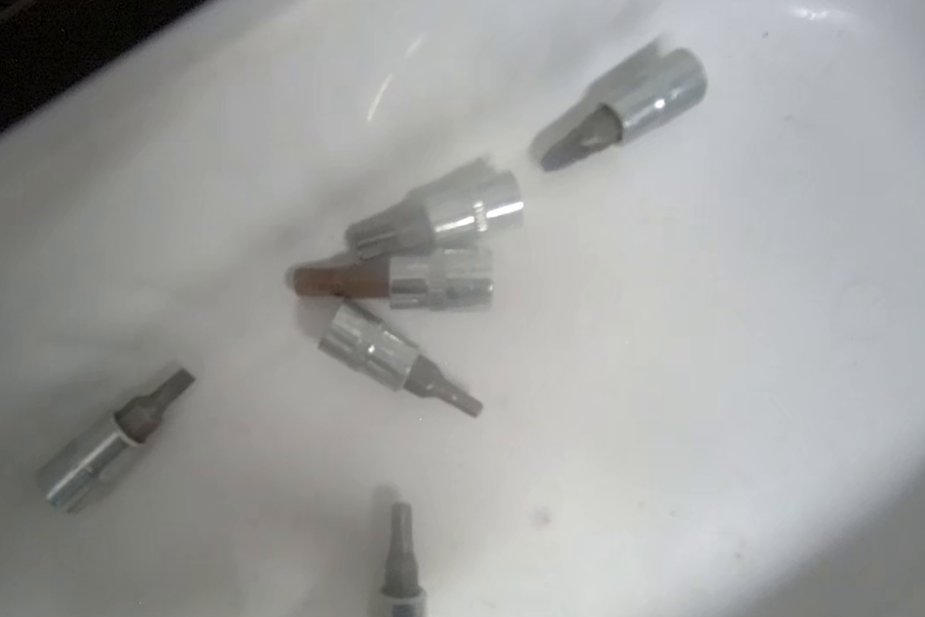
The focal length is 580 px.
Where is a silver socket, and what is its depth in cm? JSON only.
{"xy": [443, 280], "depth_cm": 12.1}
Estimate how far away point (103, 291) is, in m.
0.118
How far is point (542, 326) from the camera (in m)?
0.123
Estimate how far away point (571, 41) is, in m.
0.119
